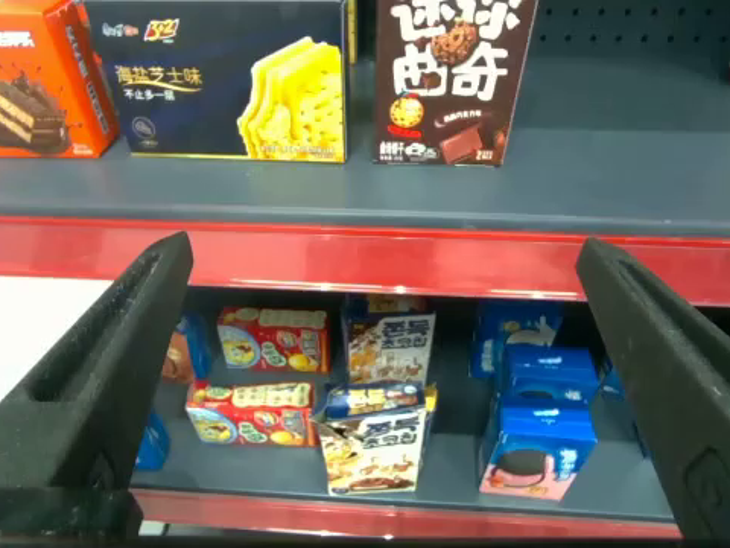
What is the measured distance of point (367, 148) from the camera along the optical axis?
364 millimetres

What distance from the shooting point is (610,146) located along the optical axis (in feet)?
1.256

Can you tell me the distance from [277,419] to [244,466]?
0.264 ft

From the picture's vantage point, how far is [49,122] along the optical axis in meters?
0.331

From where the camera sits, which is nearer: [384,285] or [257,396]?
[384,285]

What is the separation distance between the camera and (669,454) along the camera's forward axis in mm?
94

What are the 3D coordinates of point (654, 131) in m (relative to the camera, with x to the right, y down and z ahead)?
(0.228, -0.112, 0.405)

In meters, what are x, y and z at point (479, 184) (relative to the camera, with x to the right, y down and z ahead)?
(0.075, -0.058, 0.335)

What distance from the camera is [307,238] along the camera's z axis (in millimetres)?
300

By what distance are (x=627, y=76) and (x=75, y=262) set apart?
492 millimetres

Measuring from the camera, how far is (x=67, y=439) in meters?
0.072

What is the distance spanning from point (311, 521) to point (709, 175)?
0.518 meters

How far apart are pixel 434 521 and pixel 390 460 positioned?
0.112 metres

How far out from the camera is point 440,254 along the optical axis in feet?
0.994

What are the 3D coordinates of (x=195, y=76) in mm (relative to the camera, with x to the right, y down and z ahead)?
(-107, -124, 314)

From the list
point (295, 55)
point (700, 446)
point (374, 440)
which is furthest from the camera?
point (374, 440)

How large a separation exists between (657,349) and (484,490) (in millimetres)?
545

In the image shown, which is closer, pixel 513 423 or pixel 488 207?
pixel 488 207

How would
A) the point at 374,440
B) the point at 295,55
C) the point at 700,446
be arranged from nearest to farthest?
the point at 700,446 < the point at 295,55 < the point at 374,440

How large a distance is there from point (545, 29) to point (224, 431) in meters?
0.547

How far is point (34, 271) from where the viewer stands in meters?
0.308

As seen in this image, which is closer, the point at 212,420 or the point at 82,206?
the point at 82,206

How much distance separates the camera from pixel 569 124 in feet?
1.338
